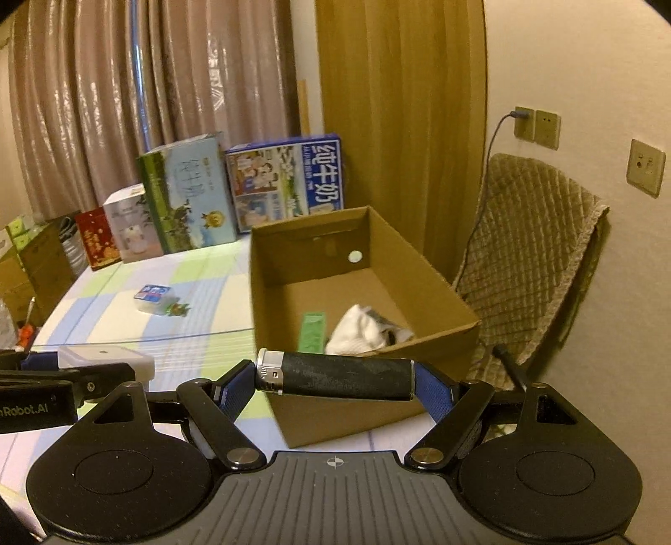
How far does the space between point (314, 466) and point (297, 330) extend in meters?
0.432

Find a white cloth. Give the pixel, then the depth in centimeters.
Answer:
[363,331], 36.6 centimeters

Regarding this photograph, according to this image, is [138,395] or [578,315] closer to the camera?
[138,395]

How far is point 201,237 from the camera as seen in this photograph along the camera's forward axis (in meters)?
0.727

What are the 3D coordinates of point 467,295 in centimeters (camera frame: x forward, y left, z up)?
(92.3, -41.5, -1.7)

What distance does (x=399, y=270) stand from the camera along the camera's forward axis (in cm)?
46.8

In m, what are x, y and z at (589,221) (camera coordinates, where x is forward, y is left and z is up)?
(0.451, -0.495, 0.133)

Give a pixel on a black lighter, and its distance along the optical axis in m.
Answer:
(336, 380), 0.127 m

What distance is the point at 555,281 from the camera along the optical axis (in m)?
0.560

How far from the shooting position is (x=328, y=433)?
1.025 ft

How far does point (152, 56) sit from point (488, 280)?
69.74 inches

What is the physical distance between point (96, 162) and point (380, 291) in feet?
5.564

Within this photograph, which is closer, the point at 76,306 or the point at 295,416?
the point at 295,416

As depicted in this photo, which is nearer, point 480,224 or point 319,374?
point 319,374

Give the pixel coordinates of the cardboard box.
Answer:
(428, 336)

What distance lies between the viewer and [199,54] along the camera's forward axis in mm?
1108

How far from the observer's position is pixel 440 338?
10.61 inches

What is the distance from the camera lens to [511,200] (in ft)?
2.296

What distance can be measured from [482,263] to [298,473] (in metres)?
0.914

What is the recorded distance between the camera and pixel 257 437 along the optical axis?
33.2 centimetres
